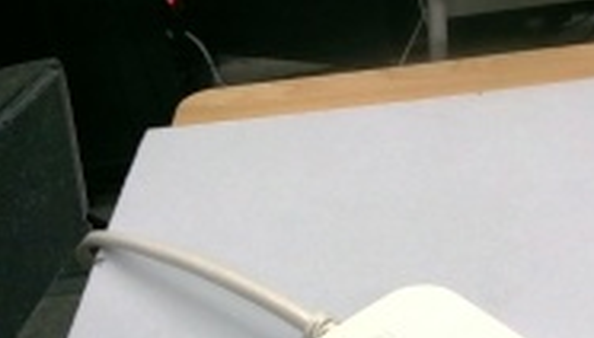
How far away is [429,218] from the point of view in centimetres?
31.7

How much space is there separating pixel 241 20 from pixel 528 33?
0.911 meters

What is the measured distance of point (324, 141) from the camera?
39.7 cm

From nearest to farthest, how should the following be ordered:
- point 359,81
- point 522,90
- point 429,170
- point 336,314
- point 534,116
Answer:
1. point 336,314
2. point 429,170
3. point 534,116
4. point 522,90
5. point 359,81

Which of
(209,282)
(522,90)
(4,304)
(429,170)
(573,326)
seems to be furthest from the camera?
(522,90)

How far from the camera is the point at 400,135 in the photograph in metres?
0.390

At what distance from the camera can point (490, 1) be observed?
179.9cm

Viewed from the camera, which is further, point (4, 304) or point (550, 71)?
point (550, 71)

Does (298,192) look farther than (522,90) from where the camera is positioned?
No

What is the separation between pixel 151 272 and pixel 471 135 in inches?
7.20

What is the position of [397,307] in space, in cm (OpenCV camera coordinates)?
(3.3, 4.4, 22.5)

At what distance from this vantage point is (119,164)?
5.856ft

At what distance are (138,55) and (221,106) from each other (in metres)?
1.210

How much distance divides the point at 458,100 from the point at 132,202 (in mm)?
199

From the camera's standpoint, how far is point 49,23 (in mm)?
1613

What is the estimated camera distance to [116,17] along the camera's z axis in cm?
160.8

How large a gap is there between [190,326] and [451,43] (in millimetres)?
1993

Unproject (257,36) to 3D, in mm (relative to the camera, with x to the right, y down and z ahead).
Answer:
(-118, -406, 2115)

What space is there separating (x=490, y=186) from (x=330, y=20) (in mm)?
1813

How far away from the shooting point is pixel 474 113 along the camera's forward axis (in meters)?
0.400

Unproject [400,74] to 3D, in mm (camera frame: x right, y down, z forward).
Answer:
(78, -70, 508)

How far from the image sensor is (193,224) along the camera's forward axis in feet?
1.119

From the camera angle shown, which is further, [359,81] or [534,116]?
[359,81]
